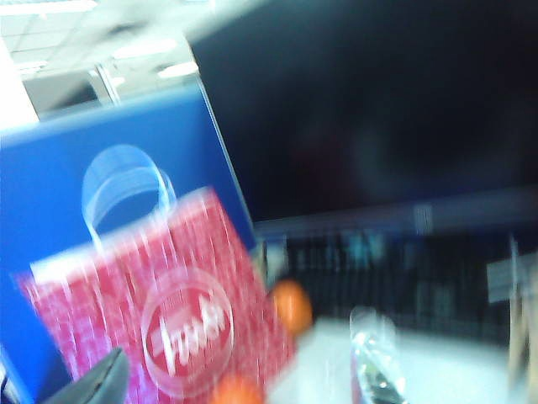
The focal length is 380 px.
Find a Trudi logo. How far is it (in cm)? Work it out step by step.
Position in the image: (187, 321)
Opposite edges: (141, 335), (232, 331)
Span in the image = sqrt((232 - 141)^2 + (335 - 331)^2) = 91 px
True span ≈ 12.0 cm
Distance from the camera = focal length * true span / span in the image = 380 * 12.0 / 91 = 50.1 cm
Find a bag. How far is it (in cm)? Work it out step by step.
Position in the image: (166, 289)
Opposite edges: (53, 339), (239, 238)
Span in the image = sqrt((239 - 53)^2 + (339 - 238)^2) = 212 px
True span ≈ 24.4 cm
Distance from the camera = focal length * true span / span in the image = 380 * 24.4 / 212 = 43.7 cm
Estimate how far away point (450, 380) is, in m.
0.45
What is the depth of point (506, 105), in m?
0.44
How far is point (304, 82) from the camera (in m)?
0.56
